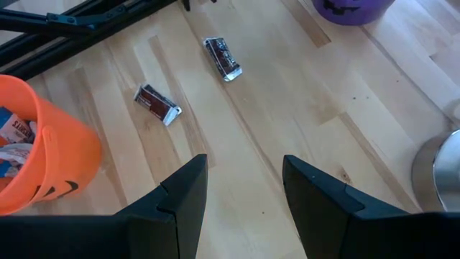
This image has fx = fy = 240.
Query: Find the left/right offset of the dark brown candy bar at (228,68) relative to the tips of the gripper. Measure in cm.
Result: 1.1 centimetres to the left
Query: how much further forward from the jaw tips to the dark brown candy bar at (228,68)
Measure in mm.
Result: 244 millimetres
